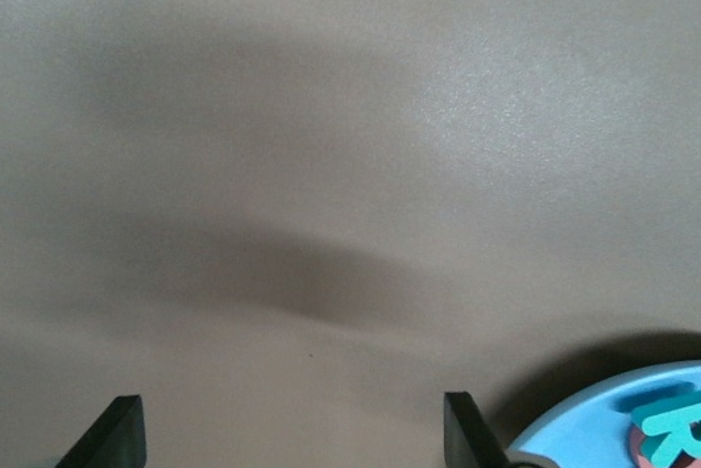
Relative to the gripper's current aim, how far over and up or down is the blue plate @ (589, 450) in centimetres? Just the number. Positive means left and down.
Answer: (-12.6, 5.1)
What is the projected distance from the fingertips to the blue plate @ (589, 450) along the approach direction in centimetres? Just the number.
Answer: 5.2
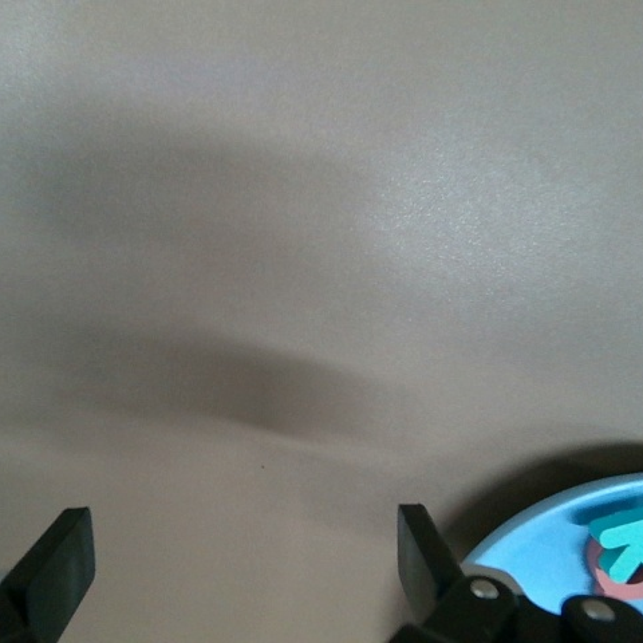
Relative to the gripper's current aim, how far over and up or down is the blue plate @ (545, 549) in centimetres? Just the number. Use signs: + is left and down.
Answer: (-12.5, 4.3)
What is the projected distance from the fingertips to the blue plate @ (545, 549) along the approach direction in centimetres? Just the number.
Answer: 5.0
